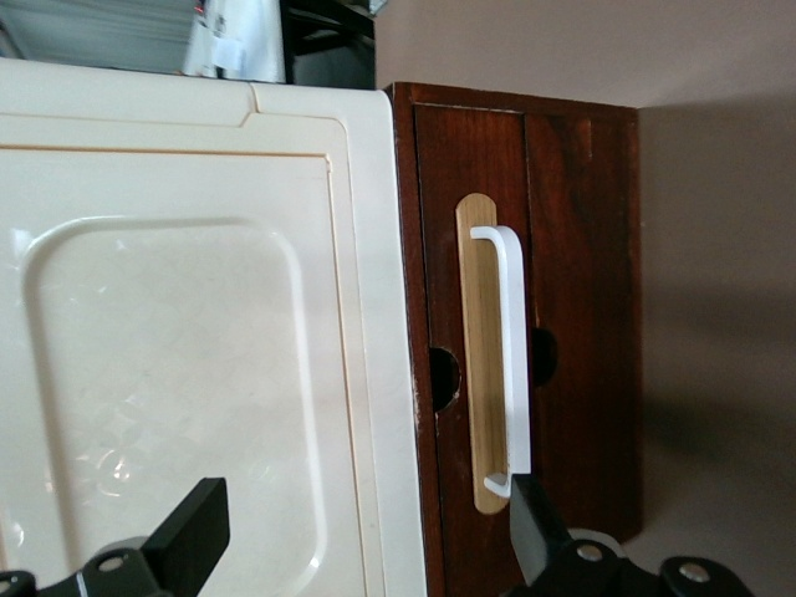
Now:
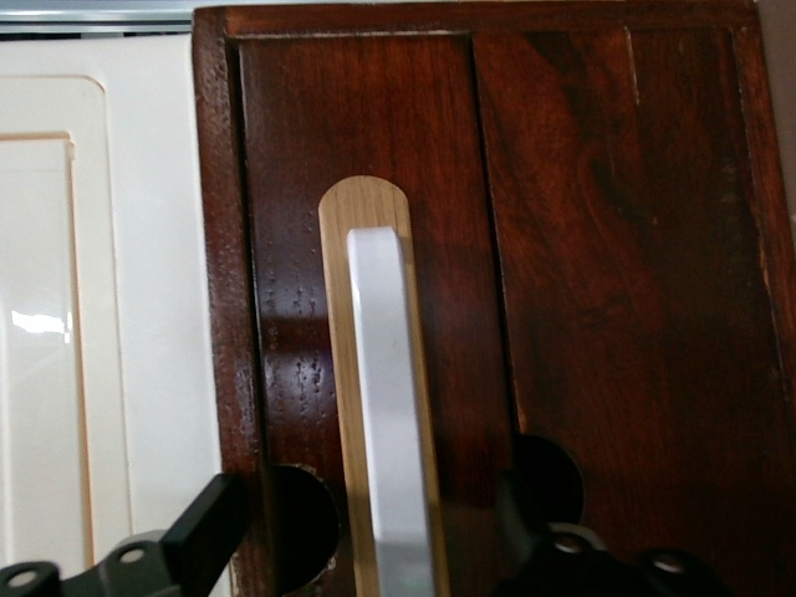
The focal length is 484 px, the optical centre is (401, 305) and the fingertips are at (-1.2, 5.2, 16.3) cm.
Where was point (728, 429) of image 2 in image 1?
[612, 324]
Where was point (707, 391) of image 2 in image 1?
[606, 306]
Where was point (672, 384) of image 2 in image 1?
[594, 303]
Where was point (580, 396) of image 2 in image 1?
[560, 309]
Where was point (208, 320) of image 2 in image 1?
[403, 271]
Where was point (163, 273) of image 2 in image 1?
[379, 243]
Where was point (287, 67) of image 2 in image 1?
[440, 124]
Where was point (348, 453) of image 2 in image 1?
[469, 341]
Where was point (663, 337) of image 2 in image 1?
[592, 281]
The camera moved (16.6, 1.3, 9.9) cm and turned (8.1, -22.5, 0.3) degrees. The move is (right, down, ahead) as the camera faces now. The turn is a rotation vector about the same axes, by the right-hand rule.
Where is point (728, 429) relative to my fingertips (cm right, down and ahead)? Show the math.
Same point in image 1: (612, 324)
Lens distortion: small
Without the rotation = (612, 324) rotated by (-8.1, 22.5, -0.3) degrees = (912, 410)
Shift in x = 912 - 728 = 184 px
Pixels from centre = 912 - 401 = 511 px
Depth = (focal length * move right - pixels from centre * move ahead) / shift = (484 * 16.6 - 511 * 9.9) / 184 = (8034.4 - 5058.9) / 184 = 2975.5 / 184 = 16.2 cm
Right of the camera = (x - centre x) * depth / focal length = (728 - 401) * 16.2 / 484 = 10.9 cm
Down from the camera = (y - centre y) * depth / focal length = (429 - 305) * 16.2 / 484 = 4.2 cm
From the fingertips = (right, down, depth) - fingertips = (10.9, 4.2, 16.2) - (-1.2, 5.2, 16.3) = (12.1, -1.0, -0.1) cm
If I closed now, would that point be between the fingertips? no
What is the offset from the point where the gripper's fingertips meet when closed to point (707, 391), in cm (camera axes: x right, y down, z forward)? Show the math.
Same point in image 1: (606, 306)
Lens distortion: small
Without the rotation = (606, 306) rotated by (-8.1, 22.5, -0.3) degrees = (898, 385)
Shift in x = 898 - 707 = 191 px
Pixels from centre = 898 - 401 = 497 px
Depth = (focal length * move right - pixels from centre * move ahead) / shift = (484 * 16.6 - 497 * 9.9) / 191 = (8034.4 - 4920.3) / 191 = 3114.1 / 191 = 16.3 cm
Right of the camera = (x - centre x) * depth / focal length = (707 - 401) * 16.3 / 484 = 10.3 cm
Down from the camera = (y - centre y) * depth / focal length = (391 - 305) * 16.3 / 484 = 2.9 cm
From the fingertips = (right, down, depth) - fingertips = (10.3, 2.9, 16.3) - (-1.2, 5.2, 16.3) = (11.5, -2.3, 0.0) cm
If I closed now, would that point be between the fingertips? no
